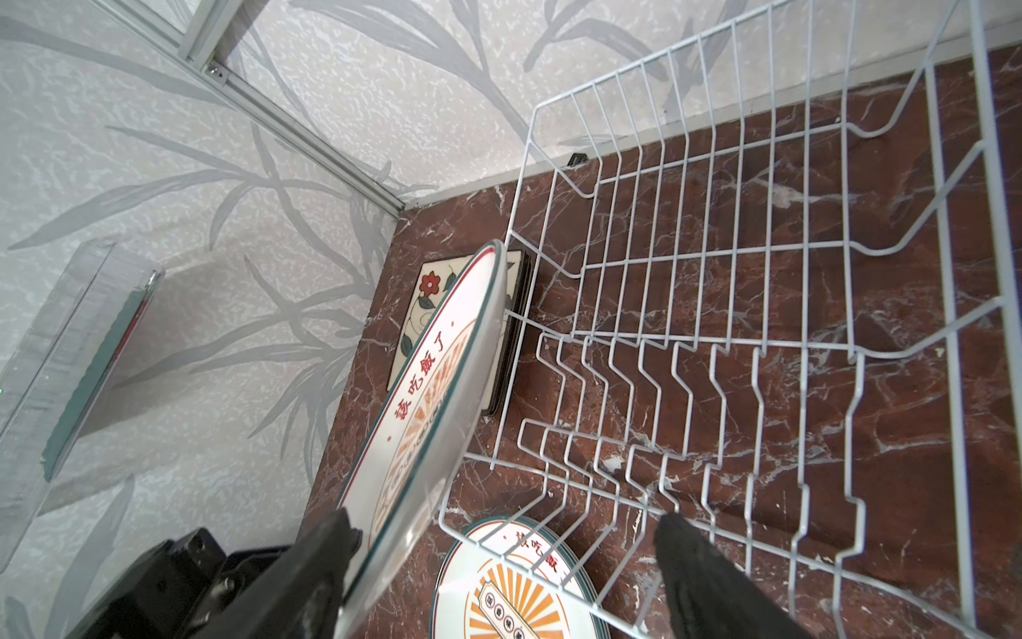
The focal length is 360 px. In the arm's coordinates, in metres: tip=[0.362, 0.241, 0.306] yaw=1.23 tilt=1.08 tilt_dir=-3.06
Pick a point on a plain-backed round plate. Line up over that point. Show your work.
Plain-backed round plate: at (410, 484)
Spot straight below the gripper: (707, 518)
Offset right in the image ≈ -0.016 m
Offset up in the image ≈ 0.009 m
Image right, in the arm's axes = (cos(yaw), sin(yaw)) = (cos(1.23), sin(1.23)) = (0.334, 0.942)
Image up, in the arm's axes = (-sin(yaw), cos(yaw)) = (-0.942, 0.334)
Move = offset right × image right + offset up × image up = -0.016 × (0.334, 0.942) + 0.009 × (-0.942, 0.334) = (-0.014, -0.012) m
Goal = tip + move = (0.362, 0.241) + (-0.014, -0.012) = (0.348, 0.229) m
Length of the move = √((-0.014)² + (-0.012)²) = 0.018 m
Lined up to begin with (within 0.02 m)? 0.018 < 0.02, so yes
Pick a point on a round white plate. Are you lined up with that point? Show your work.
Round white plate: at (487, 602)
Spot straight below the gripper: (707, 518)
Offset right in the image ≈ -0.223 m
Offset up in the image ≈ -0.073 m
Image right, in the arm's axes = (cos(yaw), sin(yaw)) = (cos(1.23), sin(1.23)) = (0.334, 0.942)
Image up, in the arm's axes = (-sin(yaw), cos(yaw)) = (-0.942, 0.334)
Move = offset right × image right + offset up × image up = -0.223 × (0.334, 0.942) + (-0.073) × (-0.942, 0.334) = (-0.006, -0.234) m
Goal = tip + move = (0.362, 0.241) + (-0.006, -0.234) = (0.356, 0.007) m
Length of the move = √((-0.006)² + (-0.234)²) = 0.234 m
Lined up (within 0.02 m)? 0.234 ≥ 0.02, so no
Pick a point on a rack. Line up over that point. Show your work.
Rack: at (772, 338)
Spot straight below the gripper: (707, 518)
Offset right in the image ≈ 0.085 m
Offset up in the image ≈ 0.131 m
Image right, in the arm's axes = (cos(yaw), sin(yaw)) = (cos(1.23), sin(1.23)) = (0.334, 0.942)
Image up, in the arm's axes = (-sin(yaw), cos(yaw)) = (-0.942, 0.334)
Move = offset right × image right + offset up × image up = 0.085 × (0.334, 0.942) + 0.131 × (-0.942, 0.334) = (-0.095, 0.124) m
Goal = tip + move = (0.362, 0.241) + (-0.095, 0.124) = (0.267, 0.365) m
Length of the move = √((-0.095)² + 0.124²) = 0.156 m
Lined up to begin with (within 0.02 m)? 0.156 ≥ 0.02, so no
